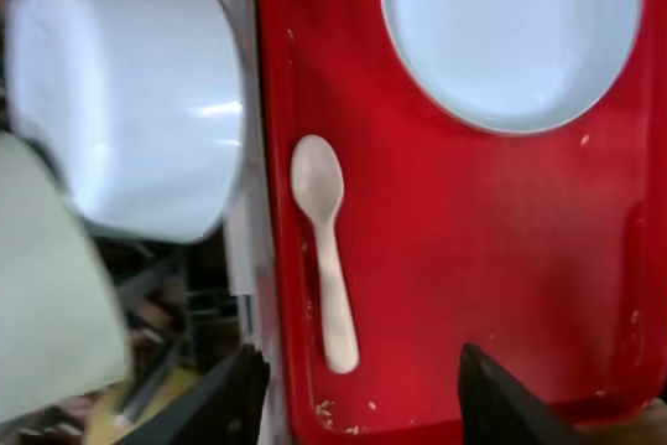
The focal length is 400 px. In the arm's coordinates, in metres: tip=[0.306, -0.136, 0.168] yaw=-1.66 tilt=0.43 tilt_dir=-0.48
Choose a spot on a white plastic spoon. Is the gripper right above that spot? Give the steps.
White plastic spoon: pixel (328, 267)
Going straight down, the gripper lands at: (315, 258)
Offset right in the image ≈ 0.009 m
Offset up in the image ≈ -0.005 m
Image right, in the arm's axes = (cos(yaw), sin(yaw)) = (cos(-1.66), sin(-1.66)) = (-0.089, -0.996)
Image up, in the arm's axes = (-sin(yaw), cos(yaw)) = (0.996, -0.089)
Move = offset right * image right + offset up * image up = 0.009 * (-0.089, -0.996) + (-0.005) * (0.996, -0.089) = (-0.006, -0.009) m
New position = tip + move = (0.306, -0.136) + (-0.006, -0.009) = (0.300, -0.145) m
Length of the move = sqrt((-0.006)^2 + (-0.009)^2) = 0.011 m
Lined up (within 0.02 m)? 0.011 < 0.02, so yes
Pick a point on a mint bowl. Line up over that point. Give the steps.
Mint bowl: pixel (34, 284)
Going straight down, the gripper lands at: (315, 258)
Offset right in the image ≈ -0.104 m
Offset up in the image ≈ 0.009 m (measured parallel to the ground, though from here the point appears below the landing spot)
Image right, in the arm's axes = (cos(yaw), sin(yaw)) = (cos(-1.66), sin(-1.66)) = (-0.089, -0.996)
Image up, in the arm's axes = (-sin(yaw), cos(yaw)) = (0.996, -0.089)
Move = offset right * image right + offset up * image up = -0.104 * (-0.089, -0.996) + 0.009 * (0.996, -0.089) = (0.018, 0.103) m
New position = tip + move = (0.306, -0.136) + (0.018, 0.103) = (0.324, -0.033) m
Length of the move = sqrt(0.018^2 + 0.103^2) = 0.105 m
Already lined up (within 0.02 m)? 0.105 >= 0.02, so no
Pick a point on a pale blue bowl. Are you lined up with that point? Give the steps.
Pale blue bowl: pixel (134, 110)
Going straight down, the gripper lands at: (315, 258)
Offset right in the image ≈ -0.066 m
Offset up in the image ≈ 0.067 m
Image right, in the arm's axes = (cos(yaw), sin(yaw)) = (cos(-1.66), sin(-1.66)) = (-0.089, -0.996)
Image up, in the arm's axes = (-sin(yaw), cos(yaw)) = (0.996, -0.089)
Move = offset right * image right + offset up * image up = -0.066 * (-0.089, -0.996) + 0.067 * (0.996, -0.089) = (0.073, 0.060) m
New position = tip + move = (0.306, -0.136) + (0.073, 0.060) = (0.379, -0.076) m
Length of the move = sqrt(0.073^2 + 0.060^2) = 0.094 m
Lined up (within 0.02 m)? 0.094 >= 0.02, so no
